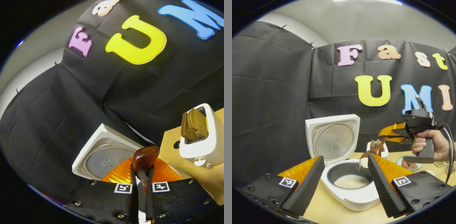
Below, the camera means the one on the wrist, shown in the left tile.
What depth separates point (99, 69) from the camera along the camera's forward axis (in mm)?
660

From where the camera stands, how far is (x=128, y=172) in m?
0.086

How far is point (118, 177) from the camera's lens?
79 mm

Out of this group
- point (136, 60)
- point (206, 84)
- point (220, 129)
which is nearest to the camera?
point (220, 129)

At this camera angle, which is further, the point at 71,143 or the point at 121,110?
the point at 71,143

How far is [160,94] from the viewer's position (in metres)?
0.518

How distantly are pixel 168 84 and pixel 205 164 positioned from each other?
457mm

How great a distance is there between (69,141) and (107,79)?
0.744 metres

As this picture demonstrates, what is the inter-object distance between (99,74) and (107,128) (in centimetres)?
58.3

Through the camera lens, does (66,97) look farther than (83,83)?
Yes

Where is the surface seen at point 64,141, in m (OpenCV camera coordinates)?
(-0.502, 0.320, 0.889)

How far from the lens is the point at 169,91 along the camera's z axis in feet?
1.549

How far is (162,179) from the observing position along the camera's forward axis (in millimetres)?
63

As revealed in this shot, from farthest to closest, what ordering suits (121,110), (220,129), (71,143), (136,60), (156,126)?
(71,143)
(121,110)
(156,126)
(136,60)
(220,129)

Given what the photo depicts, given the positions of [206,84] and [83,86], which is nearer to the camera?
[206,84]

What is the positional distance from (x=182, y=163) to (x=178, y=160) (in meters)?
0.035

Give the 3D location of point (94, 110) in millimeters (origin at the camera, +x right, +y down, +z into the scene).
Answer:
(-157, -14, 864)

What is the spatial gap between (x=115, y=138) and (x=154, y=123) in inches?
21.08

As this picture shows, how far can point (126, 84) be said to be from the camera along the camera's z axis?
62.3cm

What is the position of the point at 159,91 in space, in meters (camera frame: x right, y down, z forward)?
(0.264, -0.136, 0.508)

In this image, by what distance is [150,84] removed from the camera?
1.690 feet

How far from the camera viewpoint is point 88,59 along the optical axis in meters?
0.660

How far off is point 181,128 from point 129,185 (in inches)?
10.53
